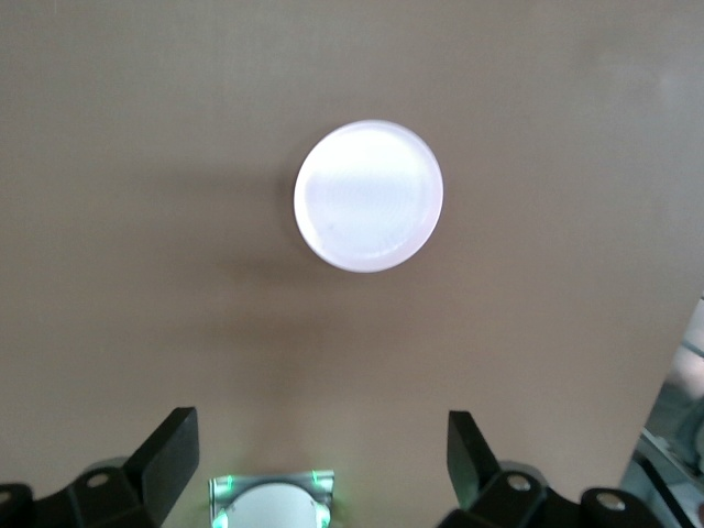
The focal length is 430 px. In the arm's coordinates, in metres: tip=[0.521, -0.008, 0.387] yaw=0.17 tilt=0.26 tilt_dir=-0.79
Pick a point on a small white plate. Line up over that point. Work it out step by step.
Small white plate: pixel (367, 195)
Going straight down, the gripper lands at: (293, 213)
Error right in the image ≈ 0.093 m
Error up in the image ≈ 0.021 m
Image right, in the arm's axes = (cos(yaw), sin(yaw)) = (cos(0.17), sin(0.17)) = (0.986, 0.169)
Image up, in the arm's axes = (-sin(yaw), cos(yaw)) = (-0.169, 0.986)
Move = error right × image right + error up × image up = 0.093 × (0.986, 0.169) + 0.021 × (-0.169, 0.986) = (0.088, 0.036) m
Target = tip + move = (0.521, -0.008) + (0.088, 0.036) = (0.609, 0.028) m
Distance to move = √(0.088² + 0.036²) = 0.095 m
Already lined up (within 0.02 m)? 0.095 ≥ 0.02, so no
